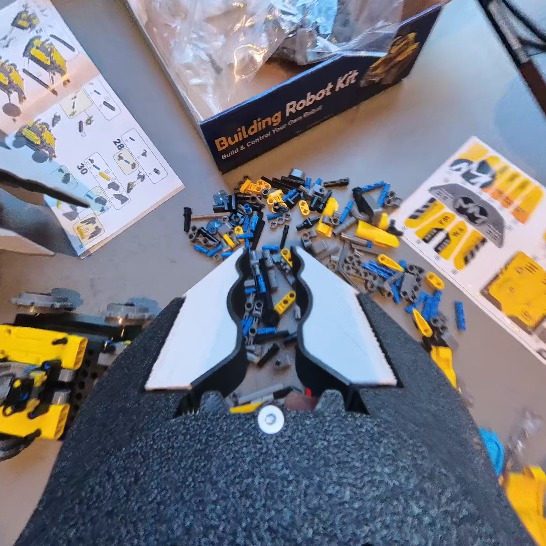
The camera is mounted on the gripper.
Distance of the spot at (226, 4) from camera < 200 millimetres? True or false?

False.

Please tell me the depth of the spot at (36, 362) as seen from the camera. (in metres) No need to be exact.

0.17 metres.

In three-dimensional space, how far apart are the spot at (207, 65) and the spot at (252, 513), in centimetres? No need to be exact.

35 centimetres.

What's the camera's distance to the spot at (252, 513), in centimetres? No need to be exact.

4 centimetres.

